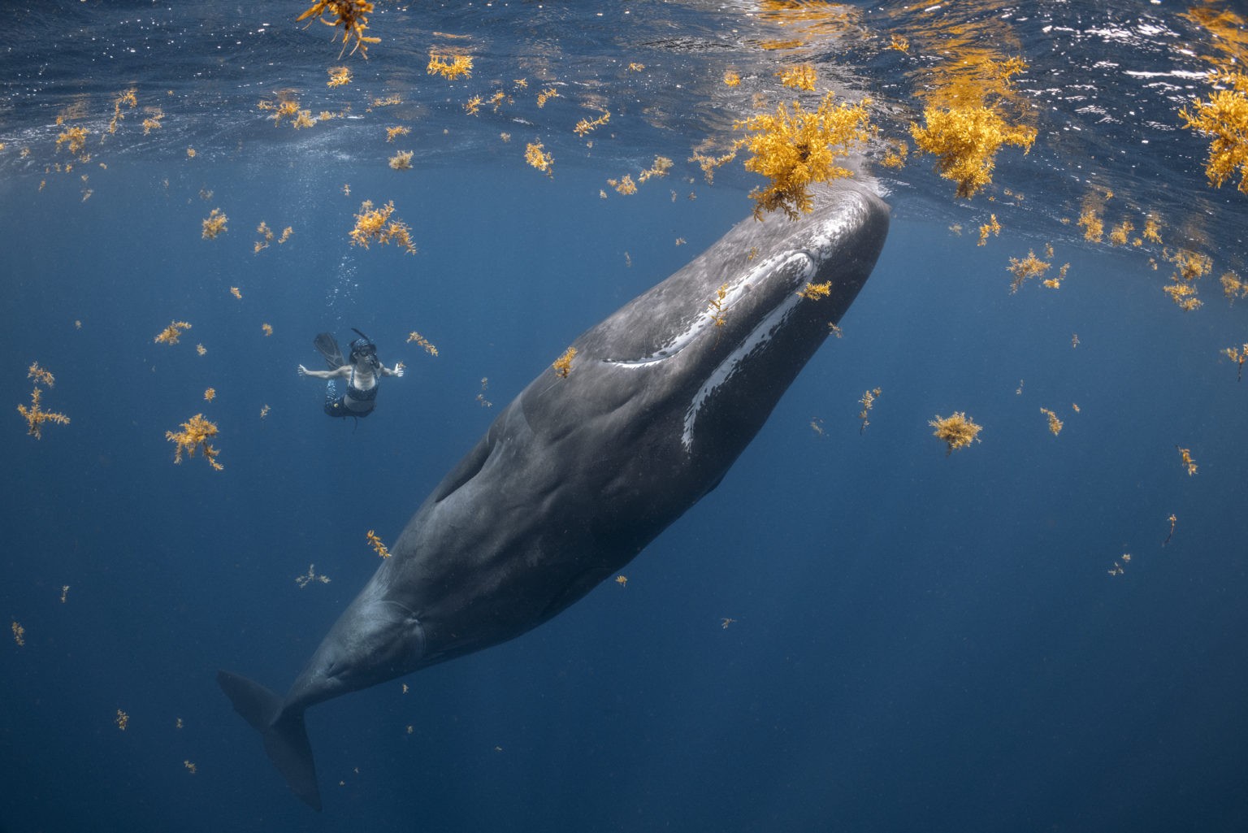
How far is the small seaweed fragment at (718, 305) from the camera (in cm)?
384.8
